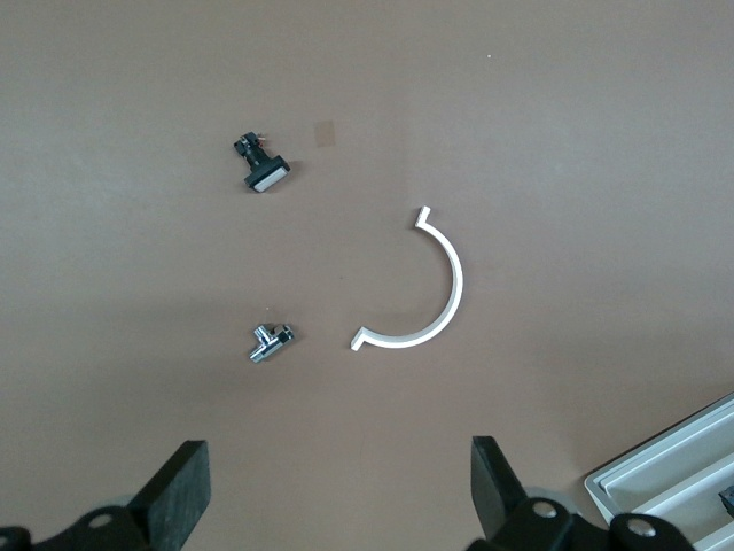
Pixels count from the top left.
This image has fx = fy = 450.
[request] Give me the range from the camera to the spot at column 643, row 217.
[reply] 0.553 m
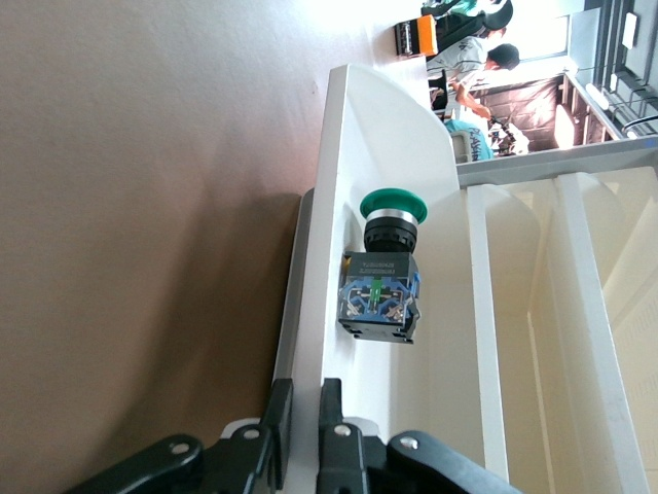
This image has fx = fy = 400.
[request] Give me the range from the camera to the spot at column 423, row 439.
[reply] 0.110 m
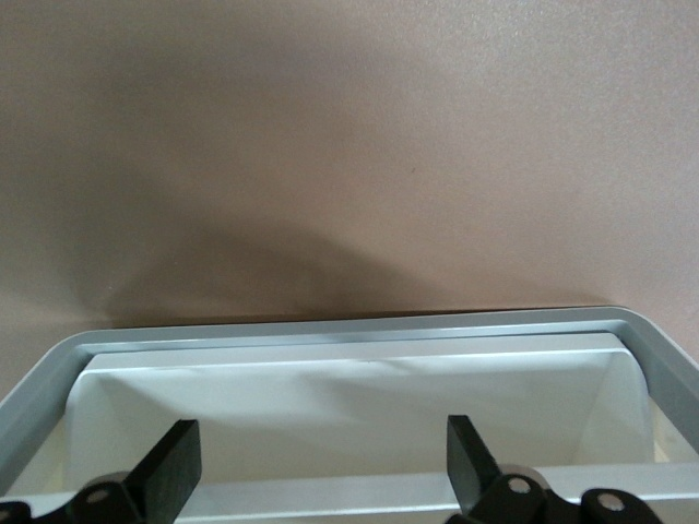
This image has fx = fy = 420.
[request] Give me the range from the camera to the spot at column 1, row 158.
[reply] 0.168 m
